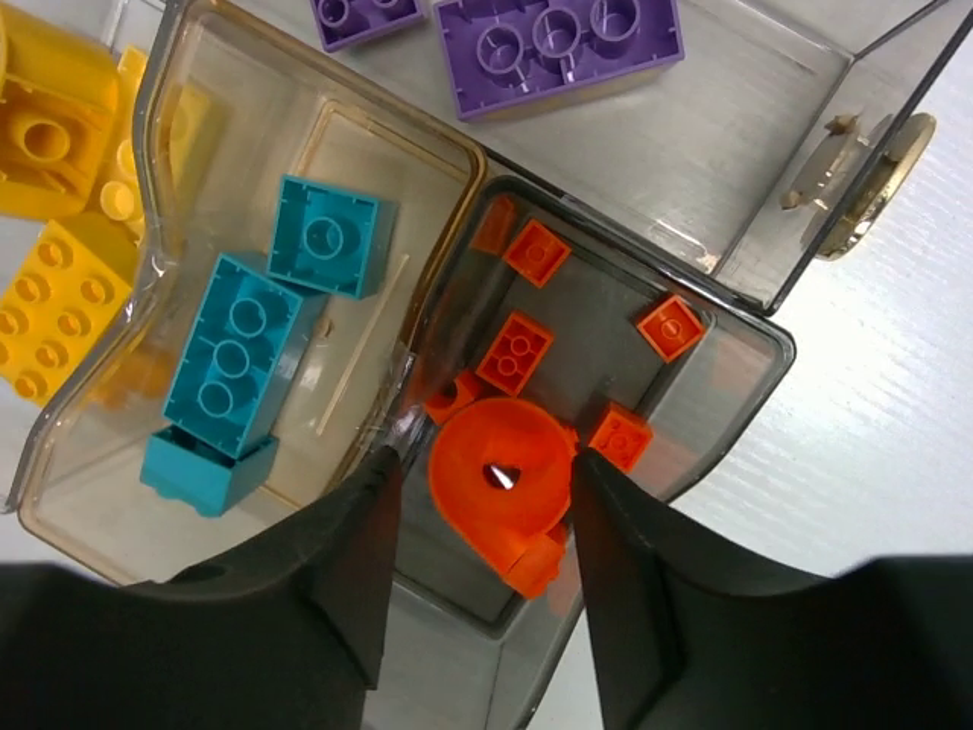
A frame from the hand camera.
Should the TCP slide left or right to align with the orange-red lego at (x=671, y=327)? Right
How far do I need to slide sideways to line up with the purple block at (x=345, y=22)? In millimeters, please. Left by 40 millimeters
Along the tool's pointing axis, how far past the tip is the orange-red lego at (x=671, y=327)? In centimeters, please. 5.4 centimeters
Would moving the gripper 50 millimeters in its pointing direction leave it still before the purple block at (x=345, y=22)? Yes
